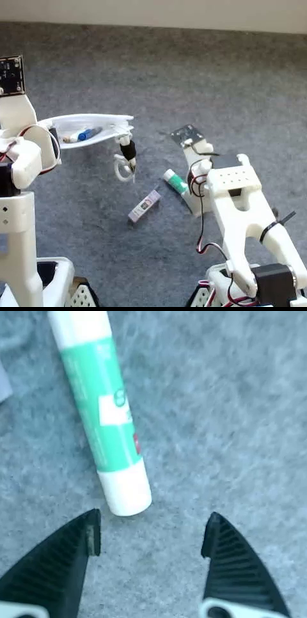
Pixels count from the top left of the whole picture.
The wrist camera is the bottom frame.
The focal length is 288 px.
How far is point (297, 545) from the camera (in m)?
0.150
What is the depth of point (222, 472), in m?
0.134
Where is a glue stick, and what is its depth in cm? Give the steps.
Location: (99, 407)
Edges: (81, 416), (128, 401)
Apparent size = sqrt((128 - 81)^2 + (416 - 401)^2) = 49 px
True size ≈ 2.0 cm
Depth = focal length * true size / apparent size = 288 * 2.0 / 49 = 11.8 cm
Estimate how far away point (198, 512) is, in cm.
14.3
